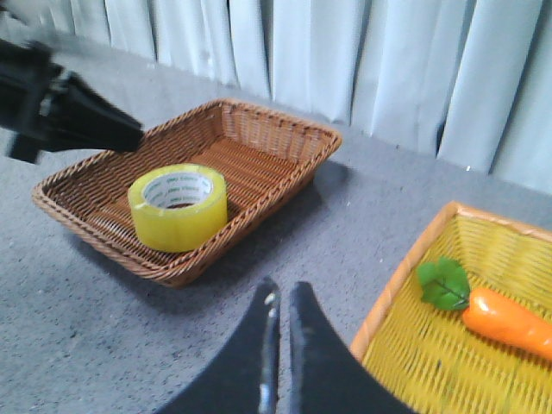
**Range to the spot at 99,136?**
About 34.0 centimetres

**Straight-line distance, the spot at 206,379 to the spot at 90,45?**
About 125.1 centimetres

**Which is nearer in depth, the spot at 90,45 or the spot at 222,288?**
The spot at 222,288

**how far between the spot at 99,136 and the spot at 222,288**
About 20.1 centimetres

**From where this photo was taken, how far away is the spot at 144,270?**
About 38.2 centimetres

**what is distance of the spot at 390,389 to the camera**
About 33.3 centimetres

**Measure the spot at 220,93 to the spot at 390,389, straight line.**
About 68.1 centimetres

